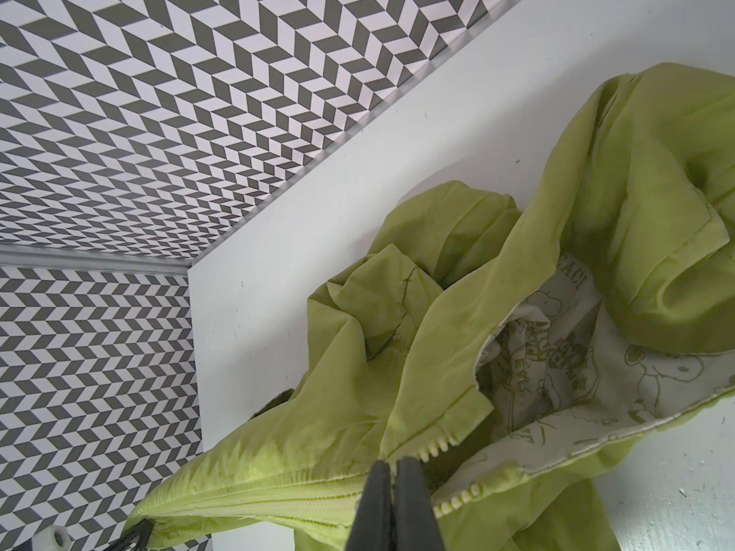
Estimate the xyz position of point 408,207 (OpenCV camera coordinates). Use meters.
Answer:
(0.042, -0.063, 0.341)

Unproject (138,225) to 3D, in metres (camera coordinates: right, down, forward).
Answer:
(-0.417, -0.084, 0.626)

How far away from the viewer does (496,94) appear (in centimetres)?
34.3

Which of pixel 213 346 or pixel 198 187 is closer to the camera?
pixel 198 187

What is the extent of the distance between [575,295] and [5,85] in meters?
0.539

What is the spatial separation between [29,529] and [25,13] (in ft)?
2.480

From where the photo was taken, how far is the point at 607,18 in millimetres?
288

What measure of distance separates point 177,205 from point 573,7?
23.18 inches

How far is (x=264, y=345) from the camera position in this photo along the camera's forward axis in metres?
0.571

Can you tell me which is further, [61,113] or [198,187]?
[198,187]

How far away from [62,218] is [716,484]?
854 millimetres

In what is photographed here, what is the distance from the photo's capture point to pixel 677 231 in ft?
0.552

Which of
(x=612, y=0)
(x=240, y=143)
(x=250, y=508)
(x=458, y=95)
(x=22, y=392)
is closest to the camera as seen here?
(x=250, y=508)

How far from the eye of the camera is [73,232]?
61.1cm

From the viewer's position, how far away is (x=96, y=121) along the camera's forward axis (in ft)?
1.300

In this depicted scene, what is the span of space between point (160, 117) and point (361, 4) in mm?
261

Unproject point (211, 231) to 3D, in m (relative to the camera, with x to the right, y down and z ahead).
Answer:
(-0.312, -0.081, 0.687)

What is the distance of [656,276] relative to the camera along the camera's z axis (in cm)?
17.7

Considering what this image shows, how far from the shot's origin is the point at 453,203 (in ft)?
1.046

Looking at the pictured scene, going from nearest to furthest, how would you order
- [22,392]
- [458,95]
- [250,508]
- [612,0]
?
[250,508]
[612,0]
[458,95]
[22,392]

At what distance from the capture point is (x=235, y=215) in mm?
646

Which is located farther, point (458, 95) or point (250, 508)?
point (458, 95)

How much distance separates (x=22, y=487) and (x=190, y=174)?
60.6cm
